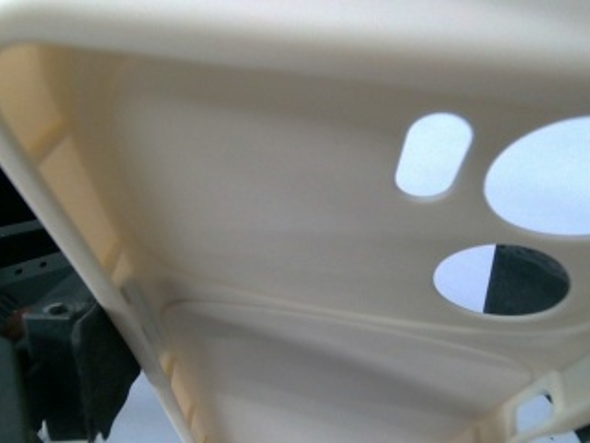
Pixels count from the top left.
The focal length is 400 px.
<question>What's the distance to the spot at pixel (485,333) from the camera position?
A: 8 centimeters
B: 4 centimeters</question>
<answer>A</answer>
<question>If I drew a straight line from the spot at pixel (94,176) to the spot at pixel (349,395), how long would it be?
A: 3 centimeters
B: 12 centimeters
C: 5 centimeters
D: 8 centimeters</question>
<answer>D</answer>
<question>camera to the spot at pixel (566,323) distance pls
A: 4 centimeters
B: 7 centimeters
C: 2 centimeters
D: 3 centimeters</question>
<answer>B</answer>
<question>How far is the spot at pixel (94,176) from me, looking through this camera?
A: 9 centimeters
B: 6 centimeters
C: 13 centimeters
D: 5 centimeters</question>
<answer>B</answer>
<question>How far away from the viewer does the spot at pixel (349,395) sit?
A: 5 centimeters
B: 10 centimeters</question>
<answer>B</answer>
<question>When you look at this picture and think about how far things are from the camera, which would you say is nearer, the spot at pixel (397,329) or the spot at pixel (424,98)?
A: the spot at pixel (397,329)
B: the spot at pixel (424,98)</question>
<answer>B</answer>
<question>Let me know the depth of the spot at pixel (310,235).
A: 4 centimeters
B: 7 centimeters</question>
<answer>B</answer>
